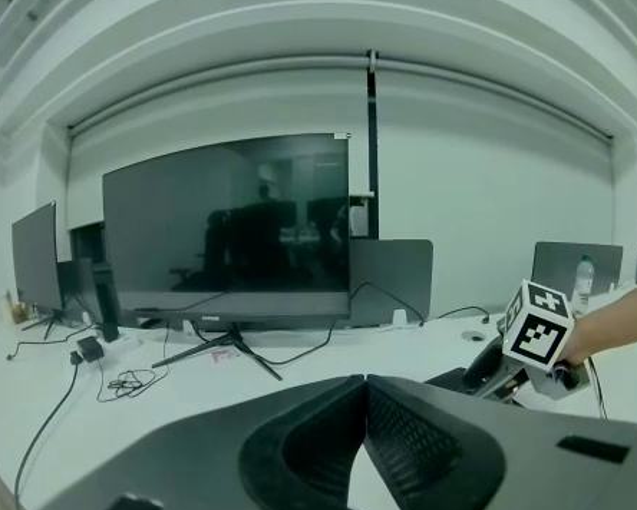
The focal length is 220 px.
<question>The spot at pixel [211, 394] from the spot at pixel [208, 307], distance in cm?</question>
<answer>18.4</answer>
<question>The spot at pixel [403, 141] from the spot at pixel [231, 383], distance in cm?</question>
<answer>95.3</answer>
<question>The spot at pixel [535, 313] from the spot at pixel [165, 225], distance in cm?</question>
<answer>65.2</answer>
<question>Which object lies further away from the lens, the spot at pixel [211, 394] or the spot at pixel [535, 313]?</question>
<answer>spot at pixel [211, 394]</answer>
<question>distance from camera to the spot at pixel [403, 141] in cm?</question>
<answer>76.4</answer>
<question>How far is the spot at pixel [271, 345] from me, looking through this camera in cm?</question>
<answer>53.8</answer>
<question>Range to the spot at pixel [231, 383] in cm?</question>
<answer>40.0</answer>
